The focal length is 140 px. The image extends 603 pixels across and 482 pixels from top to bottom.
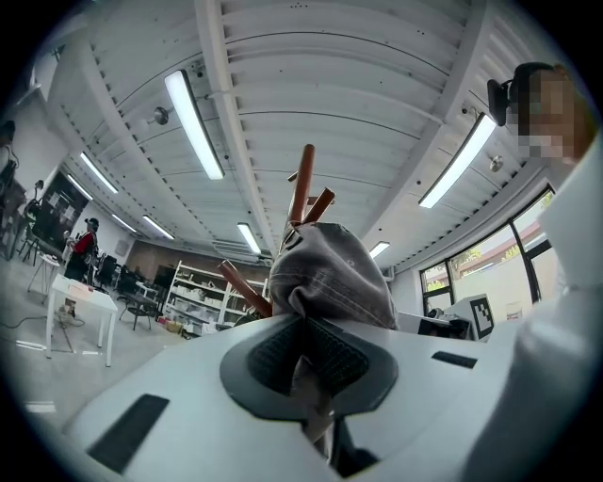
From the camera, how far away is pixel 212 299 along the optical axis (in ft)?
11.088

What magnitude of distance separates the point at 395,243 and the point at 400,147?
237.1 cm

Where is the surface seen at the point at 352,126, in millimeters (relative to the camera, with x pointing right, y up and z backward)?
(510, 1152, -1155)

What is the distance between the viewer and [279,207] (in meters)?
2.456

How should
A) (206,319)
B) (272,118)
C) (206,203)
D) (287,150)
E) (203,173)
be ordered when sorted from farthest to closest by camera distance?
(206,319) → (206,203) → (203,173) → (287,150) → (272,118)

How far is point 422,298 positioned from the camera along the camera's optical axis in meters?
3.078

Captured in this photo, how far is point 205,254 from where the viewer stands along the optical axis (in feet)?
14.311

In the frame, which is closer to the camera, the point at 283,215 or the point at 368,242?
the point at 283,215

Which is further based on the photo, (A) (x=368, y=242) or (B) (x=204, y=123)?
(A) (x=368, y=242)

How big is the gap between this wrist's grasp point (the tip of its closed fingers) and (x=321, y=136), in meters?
1.682

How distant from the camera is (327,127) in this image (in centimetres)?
121.3

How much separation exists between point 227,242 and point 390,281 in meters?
5.458

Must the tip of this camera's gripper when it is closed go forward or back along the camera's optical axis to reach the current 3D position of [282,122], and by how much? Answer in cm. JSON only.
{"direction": "forward", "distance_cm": 110.5}

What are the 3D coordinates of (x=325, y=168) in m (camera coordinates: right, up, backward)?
(0.298, 0.915, -1.667)

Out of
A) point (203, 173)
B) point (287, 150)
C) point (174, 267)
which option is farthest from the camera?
point (174, 267)

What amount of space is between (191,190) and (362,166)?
2.887 m

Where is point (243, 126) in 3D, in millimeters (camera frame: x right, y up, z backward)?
(-638, 1268, -1256)

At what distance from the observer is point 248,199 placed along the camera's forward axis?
204.0cm

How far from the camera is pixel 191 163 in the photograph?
168.8 cm

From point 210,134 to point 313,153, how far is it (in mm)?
1836

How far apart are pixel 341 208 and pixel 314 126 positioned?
1.327 meters

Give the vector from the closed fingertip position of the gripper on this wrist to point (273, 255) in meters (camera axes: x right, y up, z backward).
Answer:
(-0.809, -0.345, -3.918)

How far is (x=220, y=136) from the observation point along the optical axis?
135.3cm

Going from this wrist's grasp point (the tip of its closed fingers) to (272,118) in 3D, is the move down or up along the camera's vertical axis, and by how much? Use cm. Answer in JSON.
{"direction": "up", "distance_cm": 131.6}

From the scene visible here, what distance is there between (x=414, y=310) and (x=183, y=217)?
6570 mm

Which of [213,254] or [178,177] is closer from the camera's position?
[178,177]

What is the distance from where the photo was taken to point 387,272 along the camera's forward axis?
14.591 feet
